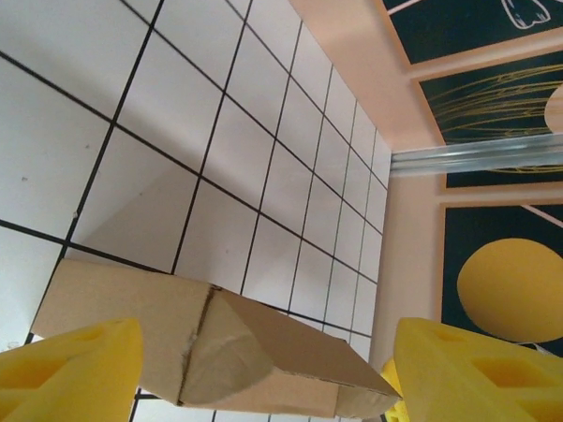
<question>Check whether the end effector's approach axis comes within 1 inch of the cardboard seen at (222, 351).
Options: Yes | No</question>
<answer>No</answer>
